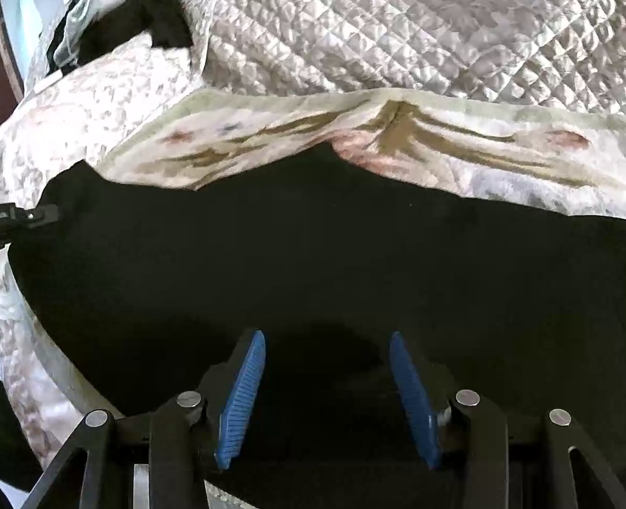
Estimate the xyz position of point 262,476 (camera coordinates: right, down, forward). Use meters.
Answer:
(-0.020, 0.083, 0.100)

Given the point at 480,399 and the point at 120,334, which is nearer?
the point at 480,399

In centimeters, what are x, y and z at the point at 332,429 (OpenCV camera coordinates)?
(0.7, 6.6, 11.0)

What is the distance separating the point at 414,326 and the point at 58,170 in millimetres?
486

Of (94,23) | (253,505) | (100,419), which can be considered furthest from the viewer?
(94,23)

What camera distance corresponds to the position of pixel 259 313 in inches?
6.13

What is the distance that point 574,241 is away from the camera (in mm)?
144

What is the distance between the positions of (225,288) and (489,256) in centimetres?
14.2

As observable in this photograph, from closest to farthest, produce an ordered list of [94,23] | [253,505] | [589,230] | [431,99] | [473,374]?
[253,505] < [473,374] < [589,230] < [431,99] < [94,23]

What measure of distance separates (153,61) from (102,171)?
0.832 ft

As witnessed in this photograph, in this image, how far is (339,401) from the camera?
11.8 cm

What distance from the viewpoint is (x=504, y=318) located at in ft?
0.408

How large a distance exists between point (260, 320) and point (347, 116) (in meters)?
0.276

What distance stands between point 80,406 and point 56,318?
6.2cm

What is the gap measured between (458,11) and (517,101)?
6.22 inches

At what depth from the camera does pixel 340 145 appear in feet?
0.948

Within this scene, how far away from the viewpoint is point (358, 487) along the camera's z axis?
3.63 inches

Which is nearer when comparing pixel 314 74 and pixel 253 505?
pixel 253 505

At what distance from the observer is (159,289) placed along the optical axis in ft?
0.566

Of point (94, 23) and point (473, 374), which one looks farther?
point (94, 23)

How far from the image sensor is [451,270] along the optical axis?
15.2 cm

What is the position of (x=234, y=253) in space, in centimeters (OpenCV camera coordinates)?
(-4.6, 0.0, 18.7)

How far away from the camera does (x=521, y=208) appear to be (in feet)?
0.579
